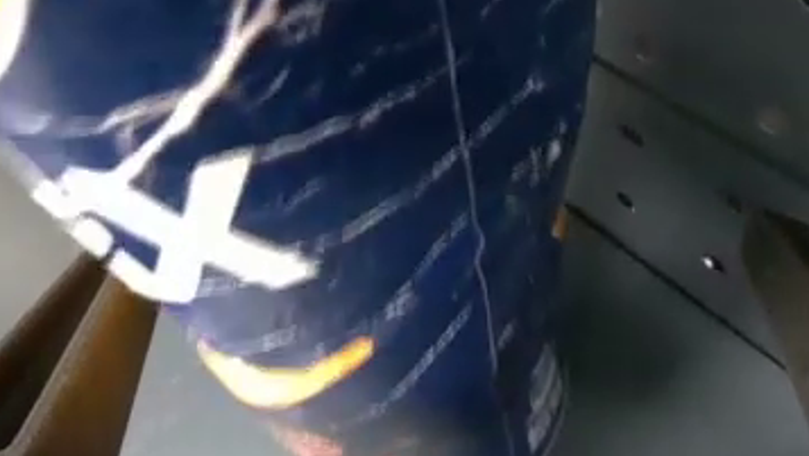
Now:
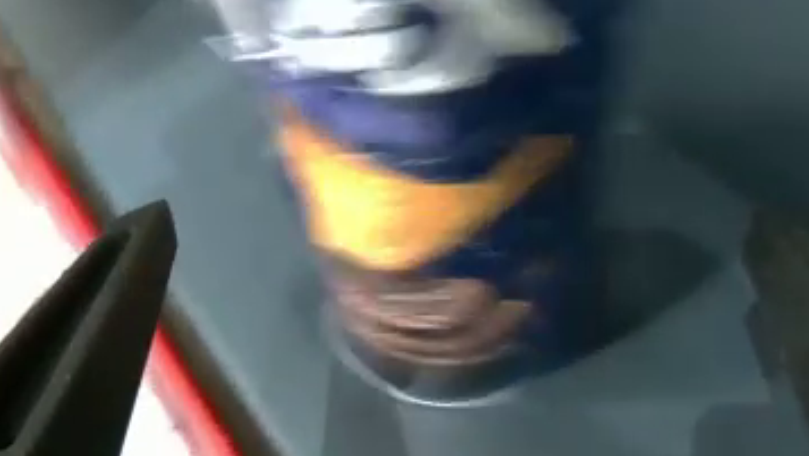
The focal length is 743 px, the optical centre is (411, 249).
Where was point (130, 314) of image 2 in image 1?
on the gripper
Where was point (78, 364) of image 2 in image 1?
on the gripper
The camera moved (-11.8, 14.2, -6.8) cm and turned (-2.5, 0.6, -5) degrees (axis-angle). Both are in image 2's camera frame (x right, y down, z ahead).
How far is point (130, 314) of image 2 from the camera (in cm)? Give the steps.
Same point in image 1: it moves with the camera, so can't triangulate
Depth by eye ≈ 10.1 cm
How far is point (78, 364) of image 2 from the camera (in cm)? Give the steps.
Same point in image 1: it moves with the camera, so can't triangulate
Depth by eye ≈ 8.6 cm
